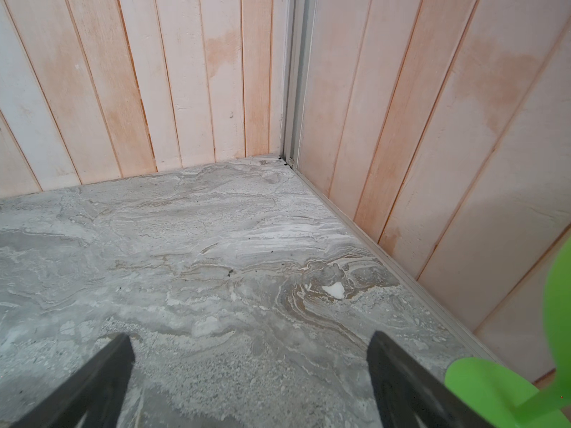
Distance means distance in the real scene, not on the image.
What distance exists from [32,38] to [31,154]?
0.167m

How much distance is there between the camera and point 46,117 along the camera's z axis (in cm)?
32.6

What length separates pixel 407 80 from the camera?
0.984ft

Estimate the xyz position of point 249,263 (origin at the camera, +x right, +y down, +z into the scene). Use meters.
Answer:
(-0.043, 0.052, 0.269)

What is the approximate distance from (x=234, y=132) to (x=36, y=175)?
36.4 cm

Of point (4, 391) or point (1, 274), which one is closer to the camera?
point (4, 391)

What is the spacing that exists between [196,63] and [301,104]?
207 millimetres

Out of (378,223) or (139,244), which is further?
(378,223)

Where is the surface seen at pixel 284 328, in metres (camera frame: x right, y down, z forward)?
(-0.002, 0.095, 0.217)

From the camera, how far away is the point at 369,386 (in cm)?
19.2

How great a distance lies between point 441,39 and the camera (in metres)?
0.262

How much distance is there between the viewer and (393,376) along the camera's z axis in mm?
87

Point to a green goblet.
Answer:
[569,334]

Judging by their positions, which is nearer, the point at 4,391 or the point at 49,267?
the point at 4,391

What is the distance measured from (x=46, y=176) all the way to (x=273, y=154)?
43.9cm

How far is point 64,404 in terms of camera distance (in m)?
0.054

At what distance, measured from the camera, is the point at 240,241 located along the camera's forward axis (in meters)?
0.294

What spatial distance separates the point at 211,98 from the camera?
43.0 centimetres
